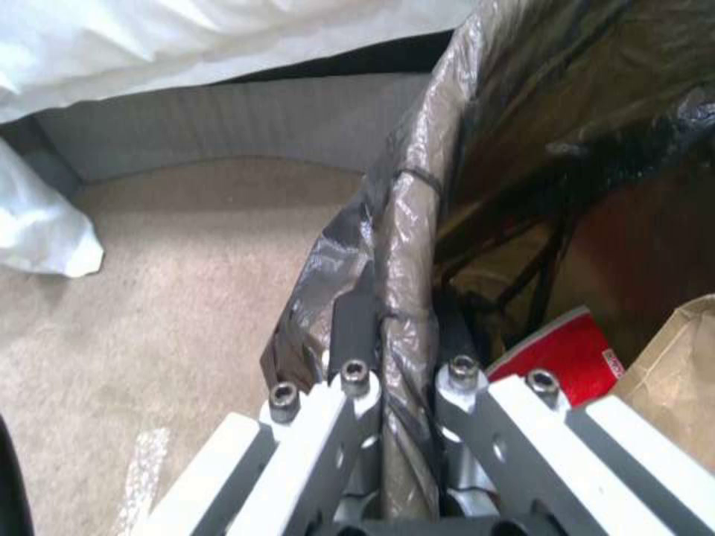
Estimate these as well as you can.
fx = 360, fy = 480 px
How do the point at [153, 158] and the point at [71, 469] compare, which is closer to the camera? the point at [71, 469]
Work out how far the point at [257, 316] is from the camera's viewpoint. 24.1 inches
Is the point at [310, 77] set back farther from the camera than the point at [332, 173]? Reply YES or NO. NO
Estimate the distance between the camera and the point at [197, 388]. 21.9 inches
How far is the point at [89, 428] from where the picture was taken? 21.1 inches
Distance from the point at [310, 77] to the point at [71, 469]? 22.6 inches
